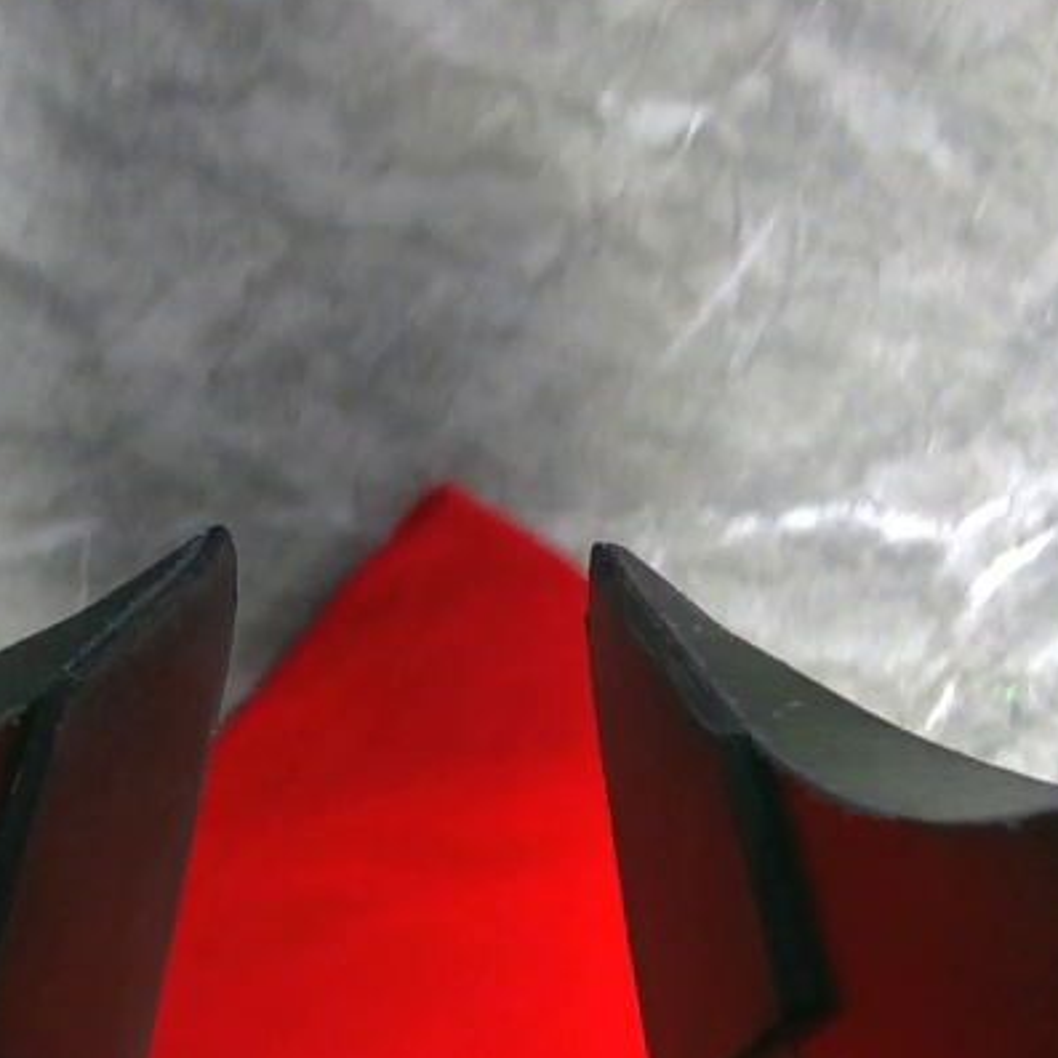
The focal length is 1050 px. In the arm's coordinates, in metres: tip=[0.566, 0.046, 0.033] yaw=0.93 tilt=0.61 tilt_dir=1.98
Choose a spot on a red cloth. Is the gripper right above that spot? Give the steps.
Red cloth: pixel (403, 910)
Going straight down, the gripper lands at: (382, 522)
Gap right in the picture: about 0.004 m
Gap up in the picture: about -0.082 m
Picture right, in the arm's axes = (cos(yaw), sin(yaw)) = (cos(0.93), sin(0.93)) = (0.598, 0.802)
Picture up, in the arm's axes = (-sin(yaw), cos(yaw)) = (-0.802, 0.598)
Move = gap right * picture right + gap up * picture up = 0.004 * (0.598, 0.802) + (-0.082) * (-0.802, 0.598) = (0.068, -0.046) m
Target = tip + move = (0.566, 0.046) + (0.068, -0.046) = (0.634, 0.000) m
Distance to move = sqrt(0.068^2 + (-0.046)^2) = 0.082 m
Lined up (within 0.02 m)? 0.082 >= 0.02, so no
